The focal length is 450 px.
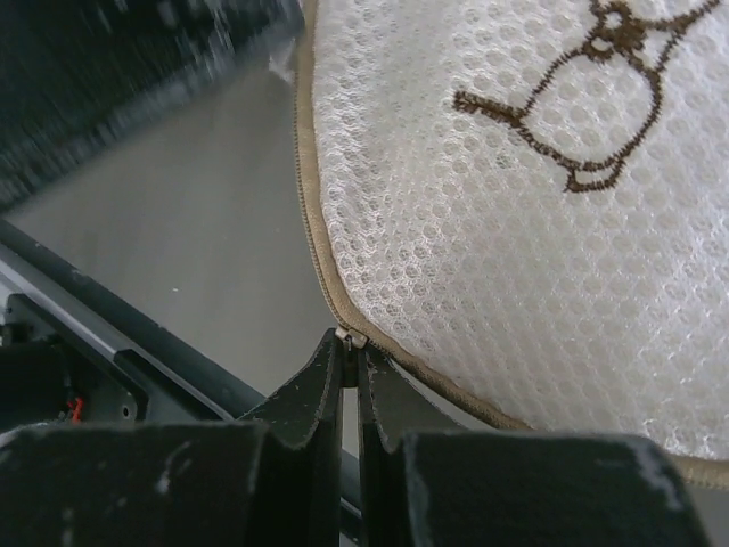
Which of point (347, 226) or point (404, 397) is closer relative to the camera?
point (404, 397)

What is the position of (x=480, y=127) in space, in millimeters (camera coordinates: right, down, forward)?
(26, -33, 99)

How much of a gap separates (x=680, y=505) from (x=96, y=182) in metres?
0.382

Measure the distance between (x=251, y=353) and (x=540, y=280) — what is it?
19.3 centimetres

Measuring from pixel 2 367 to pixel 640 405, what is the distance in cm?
37.1

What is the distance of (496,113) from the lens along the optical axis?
97 millimetres

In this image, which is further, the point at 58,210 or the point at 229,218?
the point at 58,210

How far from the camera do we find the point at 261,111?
0.244m

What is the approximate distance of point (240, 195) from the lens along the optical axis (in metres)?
0.254

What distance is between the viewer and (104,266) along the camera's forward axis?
0.329 meters

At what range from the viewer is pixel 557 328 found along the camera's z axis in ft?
0.323

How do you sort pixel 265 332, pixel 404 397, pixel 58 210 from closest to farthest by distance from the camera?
pixel 404 397, pixel 265 332, pixel 58 210

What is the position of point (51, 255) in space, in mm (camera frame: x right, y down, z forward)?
(-264, -18, 372)

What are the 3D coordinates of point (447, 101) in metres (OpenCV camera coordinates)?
(0.019, -0.040, 0.101)

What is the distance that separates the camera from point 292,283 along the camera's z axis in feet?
0.781

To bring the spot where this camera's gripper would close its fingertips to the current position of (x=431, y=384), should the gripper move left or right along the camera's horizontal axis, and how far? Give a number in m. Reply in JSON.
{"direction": "right", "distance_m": 0.020}

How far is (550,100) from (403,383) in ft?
0.218

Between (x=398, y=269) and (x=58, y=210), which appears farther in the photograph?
(x=58, y=210)

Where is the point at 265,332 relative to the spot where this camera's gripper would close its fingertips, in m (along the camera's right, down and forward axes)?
(-0.051, 0.010, 0.100)

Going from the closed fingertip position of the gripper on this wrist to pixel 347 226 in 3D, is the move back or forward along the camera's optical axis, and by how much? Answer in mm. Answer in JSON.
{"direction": "back", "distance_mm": 35}

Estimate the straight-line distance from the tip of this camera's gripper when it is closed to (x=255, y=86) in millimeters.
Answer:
168

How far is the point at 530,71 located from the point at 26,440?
0.100m

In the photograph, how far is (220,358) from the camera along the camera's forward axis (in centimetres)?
26.9

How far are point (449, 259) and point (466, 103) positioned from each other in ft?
0.116

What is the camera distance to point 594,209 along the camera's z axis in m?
0.092

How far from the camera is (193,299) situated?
0.279 metres

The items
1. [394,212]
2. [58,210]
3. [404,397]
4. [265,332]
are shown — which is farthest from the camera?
[58,210]
